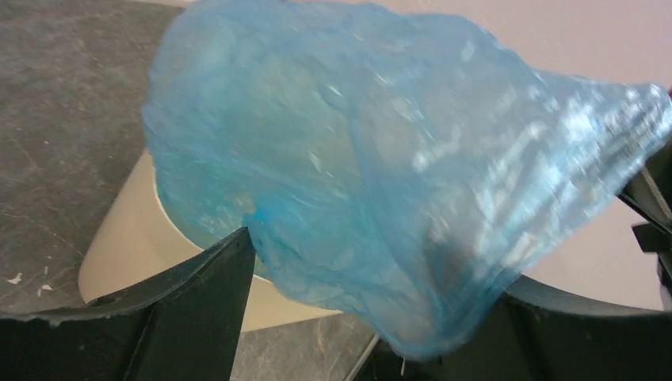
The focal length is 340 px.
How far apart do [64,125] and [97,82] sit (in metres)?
0.083

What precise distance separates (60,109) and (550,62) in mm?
730

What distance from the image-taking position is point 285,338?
0.500 m

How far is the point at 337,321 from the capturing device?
58.4cm

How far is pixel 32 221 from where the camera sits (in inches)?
13.70

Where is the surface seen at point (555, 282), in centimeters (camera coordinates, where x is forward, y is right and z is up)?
(67.9, 42.7, -18.1)

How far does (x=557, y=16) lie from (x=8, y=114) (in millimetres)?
772

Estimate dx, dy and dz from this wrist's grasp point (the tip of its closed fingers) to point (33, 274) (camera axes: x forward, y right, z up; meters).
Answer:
(0.183, -0.300, -0.062)

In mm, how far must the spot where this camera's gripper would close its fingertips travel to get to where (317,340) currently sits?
446

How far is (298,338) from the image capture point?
1.689 feet

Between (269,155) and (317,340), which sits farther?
(317,340)

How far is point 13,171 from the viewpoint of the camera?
35.3 cm

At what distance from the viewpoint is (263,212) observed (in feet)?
0.447

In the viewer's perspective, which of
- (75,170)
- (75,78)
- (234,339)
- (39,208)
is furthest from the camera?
(75,78)

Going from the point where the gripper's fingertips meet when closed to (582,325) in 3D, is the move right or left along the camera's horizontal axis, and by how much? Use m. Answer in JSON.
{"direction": "right", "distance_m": 0.039}

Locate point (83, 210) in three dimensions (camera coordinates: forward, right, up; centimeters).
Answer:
(38.4, -29.2, -2.2)

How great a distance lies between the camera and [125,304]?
2.86 inches

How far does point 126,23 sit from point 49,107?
7.97 inches

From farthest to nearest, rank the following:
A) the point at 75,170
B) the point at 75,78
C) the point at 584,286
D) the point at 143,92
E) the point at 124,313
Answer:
the point at 584,286 > the point at 143,92 > the point at 75,78 > the point at 75,170 > the point at 124,313

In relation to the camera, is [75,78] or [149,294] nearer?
[149,294]

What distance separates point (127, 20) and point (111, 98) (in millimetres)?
160

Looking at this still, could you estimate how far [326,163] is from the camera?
4.90 inches

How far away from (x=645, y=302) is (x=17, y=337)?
2.718 feet

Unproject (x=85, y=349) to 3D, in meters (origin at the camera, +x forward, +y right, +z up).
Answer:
(0.051, -0.039, -0.024)

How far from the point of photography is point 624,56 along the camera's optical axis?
532 millimetres

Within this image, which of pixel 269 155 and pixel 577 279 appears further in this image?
pixel 577 279

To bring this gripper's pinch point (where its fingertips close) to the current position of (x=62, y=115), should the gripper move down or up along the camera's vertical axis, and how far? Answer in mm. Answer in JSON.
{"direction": "up", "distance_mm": 110}
